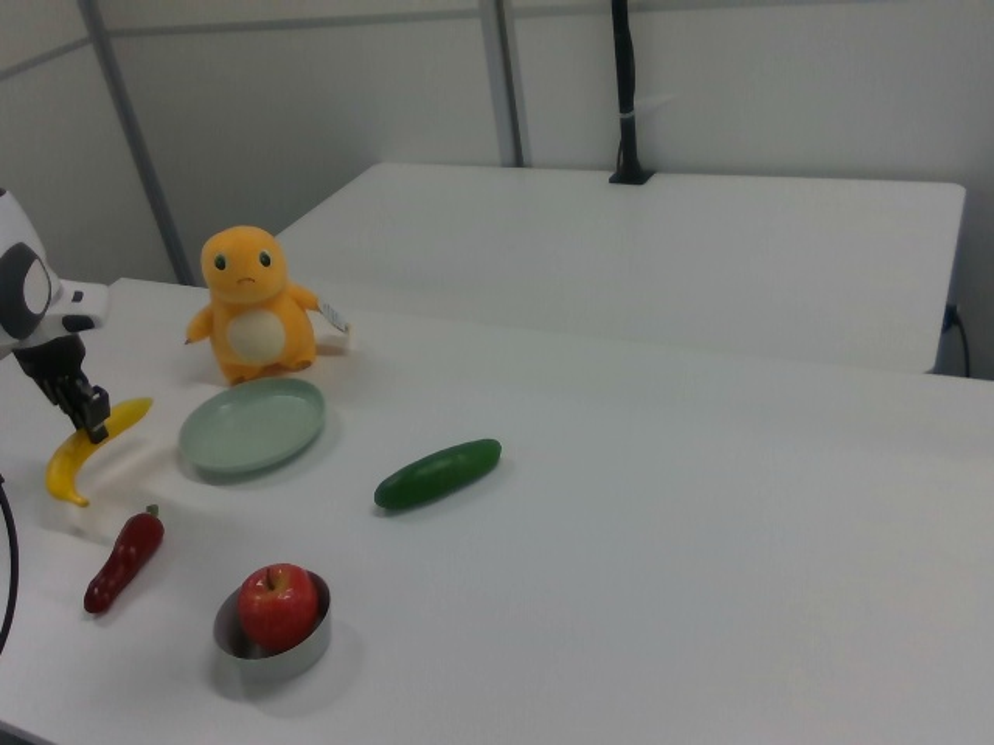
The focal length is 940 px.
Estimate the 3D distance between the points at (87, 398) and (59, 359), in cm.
6.1
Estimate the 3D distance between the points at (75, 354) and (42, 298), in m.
0.14
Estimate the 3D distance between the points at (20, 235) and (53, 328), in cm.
11.6
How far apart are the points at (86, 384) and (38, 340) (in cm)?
8.9
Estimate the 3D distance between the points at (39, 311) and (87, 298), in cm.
10.7
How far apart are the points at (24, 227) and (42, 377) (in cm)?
19.2
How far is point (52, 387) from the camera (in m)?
1.17
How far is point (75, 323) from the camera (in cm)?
108.8
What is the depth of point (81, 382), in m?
1.15
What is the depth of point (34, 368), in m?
1.11
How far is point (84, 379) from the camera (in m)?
1.15
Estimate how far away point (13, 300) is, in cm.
95.8
